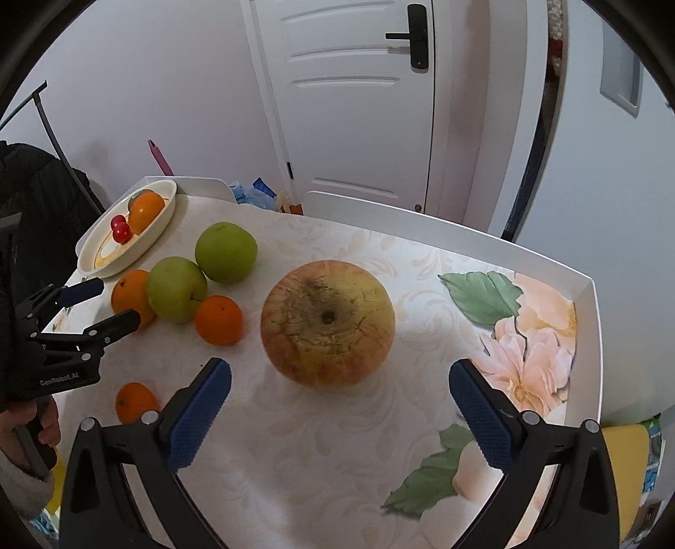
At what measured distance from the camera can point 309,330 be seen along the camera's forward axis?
0.115m

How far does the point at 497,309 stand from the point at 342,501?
0.165 m

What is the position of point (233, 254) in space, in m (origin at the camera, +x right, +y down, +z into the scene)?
(-0.080, -0.026, 0.184)

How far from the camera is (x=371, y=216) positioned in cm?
20.7

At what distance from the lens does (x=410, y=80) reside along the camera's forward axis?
684 mm

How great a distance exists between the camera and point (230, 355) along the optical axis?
0.557 ft

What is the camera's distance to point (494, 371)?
14.1 cm

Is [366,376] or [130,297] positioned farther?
[130,297]

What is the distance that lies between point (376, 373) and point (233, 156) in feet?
3.872

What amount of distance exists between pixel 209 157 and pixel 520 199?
3.621ft

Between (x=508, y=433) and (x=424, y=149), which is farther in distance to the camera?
(x=424, y=149)

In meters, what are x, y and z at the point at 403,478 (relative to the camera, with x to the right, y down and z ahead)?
(0.036, 0.106, 0.112)

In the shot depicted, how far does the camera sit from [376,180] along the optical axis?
1.139m

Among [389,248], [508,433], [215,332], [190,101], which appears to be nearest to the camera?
[508,433]

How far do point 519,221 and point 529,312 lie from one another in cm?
11.2

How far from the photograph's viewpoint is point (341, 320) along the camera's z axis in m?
0.117

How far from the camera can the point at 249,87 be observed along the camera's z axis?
0.876 meters
